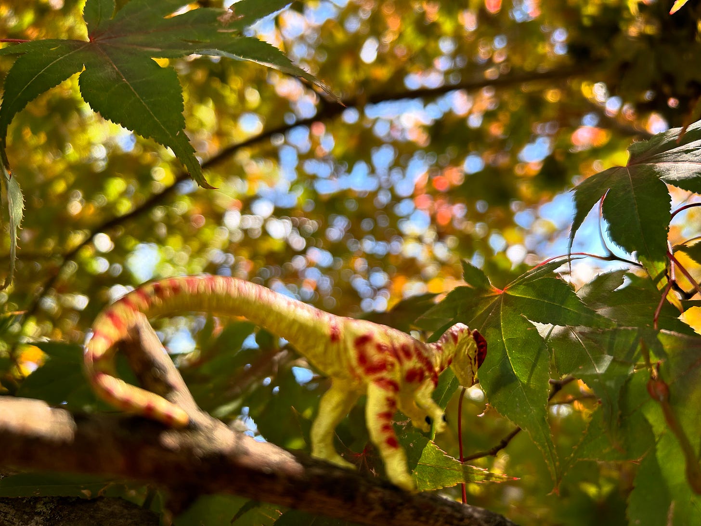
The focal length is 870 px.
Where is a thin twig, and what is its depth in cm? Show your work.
Position in the image: (460, 438)
Edges: (460, 390), (463, 504)
Span in the image = √((463 − 460)² + (504 − 390)²) = 114 px
Actual span ≈ 4.0 cm
Distance from the camera = focal length × actual span ÷ span in the image = 870 × 4.0 ÷ 114 = 30.5 cm
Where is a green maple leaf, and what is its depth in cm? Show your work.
Position in the image: (516, 341)
Edges: (505, 287), (556, 478)
Span in the image = √((556 − 505)² + (478 − 287)²) = 198 px
Actual span ≈ 6.8 cm
Distance from the camera = focal length × actual span ÷ span in the image = 870 × 6.8 ÷ 198 = 29.9 cm
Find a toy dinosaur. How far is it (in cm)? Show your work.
Position in the image: (315, 340)
Edges: (93, 326), (469, 385)
Span in the image = √((469 − 93)² + (385 − 326)²) = 381 px
Actual span ≈ 11.0 cm
Distance from the camera = focal length × actual span ÷ span in the image = 870 × 11.0 ÷ 381 = 25.1 cm
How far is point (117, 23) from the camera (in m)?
0.33
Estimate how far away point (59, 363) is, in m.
0.38
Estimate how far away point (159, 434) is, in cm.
21.8
